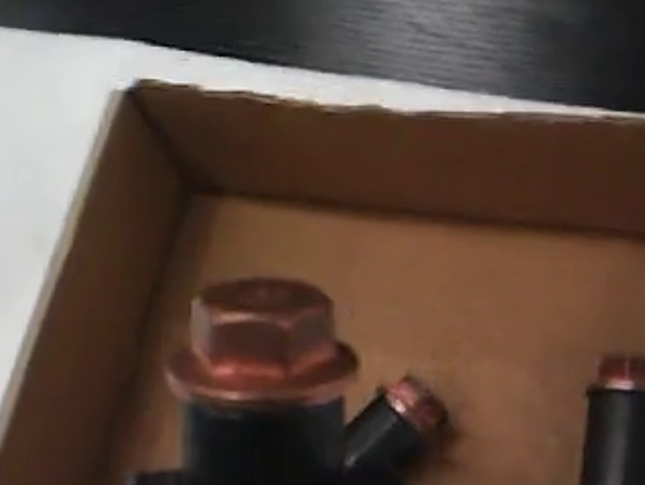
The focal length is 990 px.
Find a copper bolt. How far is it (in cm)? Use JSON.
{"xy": [264, 348], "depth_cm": 10.1}
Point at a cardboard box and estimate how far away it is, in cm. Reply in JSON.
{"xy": [489, 252], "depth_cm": 26.3}
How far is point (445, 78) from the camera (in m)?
0.294
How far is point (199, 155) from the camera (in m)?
0.272
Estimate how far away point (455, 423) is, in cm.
24.6
